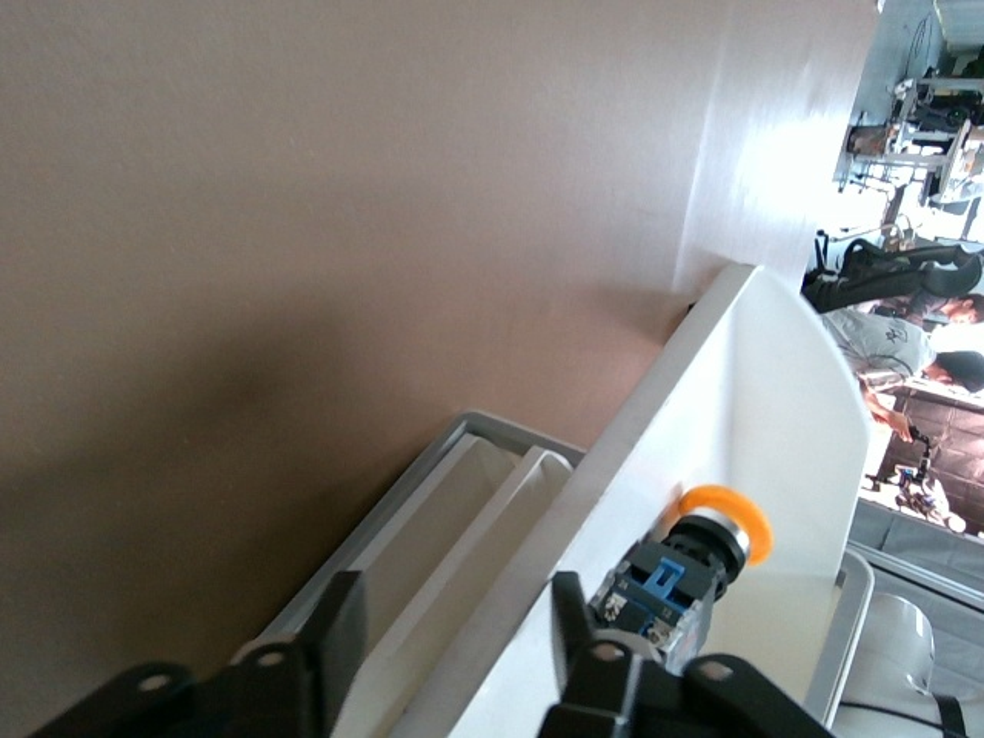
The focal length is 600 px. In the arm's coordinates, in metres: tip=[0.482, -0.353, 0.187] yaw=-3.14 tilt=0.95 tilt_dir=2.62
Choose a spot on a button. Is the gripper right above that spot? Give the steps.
Button: pixel (692, 561)
Going straight down, the gripper lands at: (459, 600)
Error right in the image ~ 0.084 m
Error up in the image ~ -0.032 m (as if seen from straight overhead; perspective puts the point's pixel above the landing spot)
Image right, in the arm's axes = (cos(yaw), sin(yaw)) = (cos(-3.14), sin(-3.14)) = (-1.000, -0.002)
Image up, in the arm's axes = (-sin(yaw), cos(yaw)) = (0.002, -1.000)
Move = error right * image right + error up * image up = 0.084 * (-1.000, -0.002) + (-0.032) * (0.002, -1.000) = (-0.084, 0.032) m
Target = tip + move = (0.482, -0.353) + (-0.084, 0.032) = (0.398, -0.321) m
Distance to move = sqrt((-0.084)**2 + 0.032**2) = 0.090 m
Lined up (within 0.02 m)? 0.090 >= 0.02, so no
